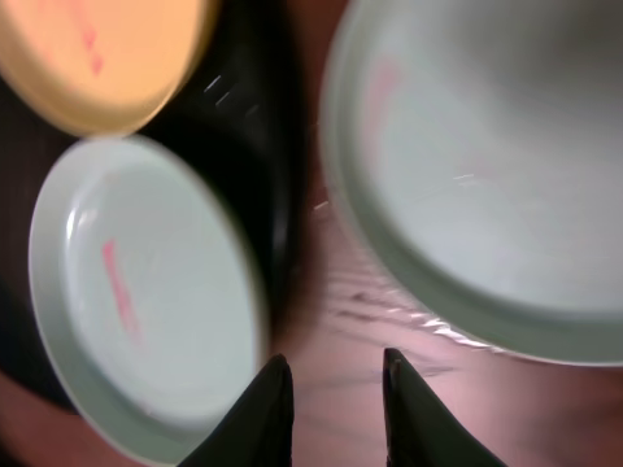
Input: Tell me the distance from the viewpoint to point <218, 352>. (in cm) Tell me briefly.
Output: The z-distance from the camera to point <218, 352> is 25.2 cm.
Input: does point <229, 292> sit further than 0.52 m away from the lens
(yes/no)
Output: No.
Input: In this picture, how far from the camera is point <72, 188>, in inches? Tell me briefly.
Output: Point <72, 188> is at a depth of 10.2 in.
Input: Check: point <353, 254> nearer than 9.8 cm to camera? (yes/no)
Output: No.
